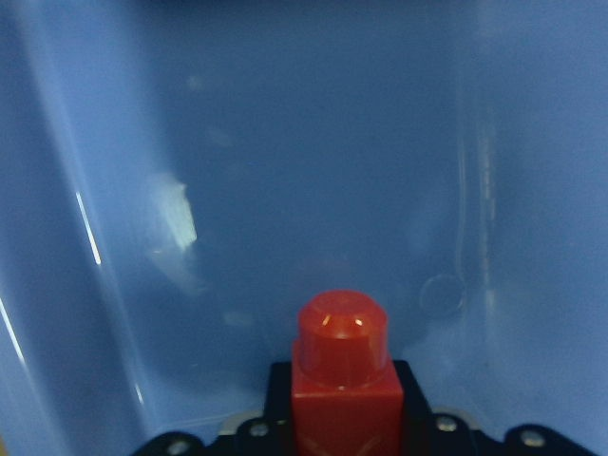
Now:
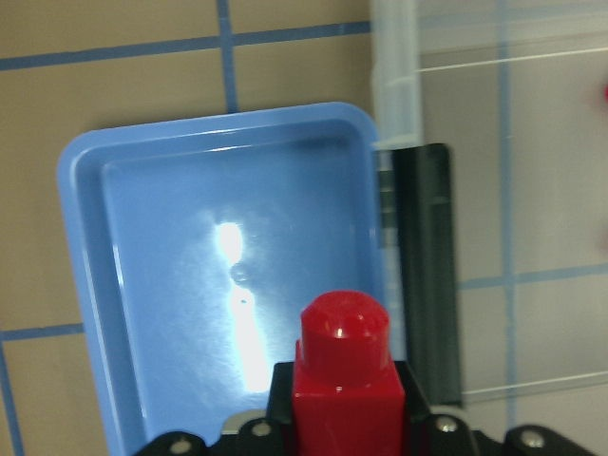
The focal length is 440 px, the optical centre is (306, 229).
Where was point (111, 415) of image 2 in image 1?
out of view
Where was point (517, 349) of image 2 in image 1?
out of view
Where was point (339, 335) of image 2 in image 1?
moved
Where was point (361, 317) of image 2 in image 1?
moved
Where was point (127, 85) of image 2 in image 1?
out of view
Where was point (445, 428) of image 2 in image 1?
on the gripper
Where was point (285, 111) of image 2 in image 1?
out of view
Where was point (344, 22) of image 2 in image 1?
out of view
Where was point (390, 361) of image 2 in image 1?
on the gripper
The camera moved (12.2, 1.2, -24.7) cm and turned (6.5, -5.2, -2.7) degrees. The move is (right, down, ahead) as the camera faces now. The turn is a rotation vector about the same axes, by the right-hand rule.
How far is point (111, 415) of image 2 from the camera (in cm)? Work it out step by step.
In image 1: out of view, so can't triangulate
Depth ≈ 39.3 cm
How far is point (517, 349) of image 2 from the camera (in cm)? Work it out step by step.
In image 1: out of view, so can't triangulate
Depth ≈ 42.5 cm
